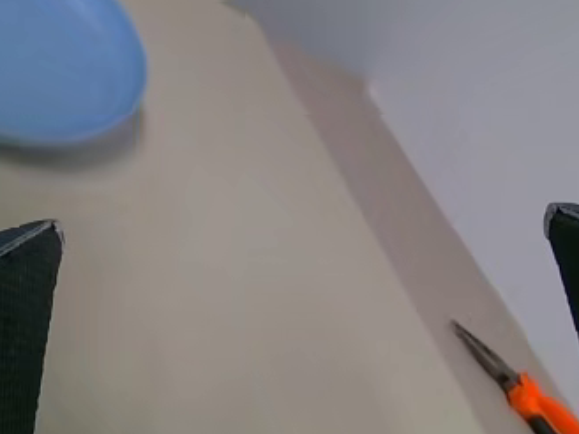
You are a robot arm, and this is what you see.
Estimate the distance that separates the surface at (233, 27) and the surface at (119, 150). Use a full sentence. The actual distance between the surface at (233, 27) and the surface at (119, 150) is close to 356 millimeters.
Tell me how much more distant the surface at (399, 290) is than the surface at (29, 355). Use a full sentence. How much farther the surface at (399, 290) is than the surface at (29, 355) from the camera: 481 millimeters.
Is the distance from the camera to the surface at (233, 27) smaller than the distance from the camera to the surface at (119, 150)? no
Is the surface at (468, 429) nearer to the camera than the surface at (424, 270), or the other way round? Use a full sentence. In the depth comparison of the surface at (424, 270) and the surface at (468, 429), the closer one is the surface at (468, 429).
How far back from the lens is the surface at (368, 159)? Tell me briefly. The surface at (368, 159) sits 735 millimeters from the camera.
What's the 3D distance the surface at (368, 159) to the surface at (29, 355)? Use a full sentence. In the real scene, the surface at (368, 159) and the surface at (29, 355) are separated by 664 millimeters, point to point.
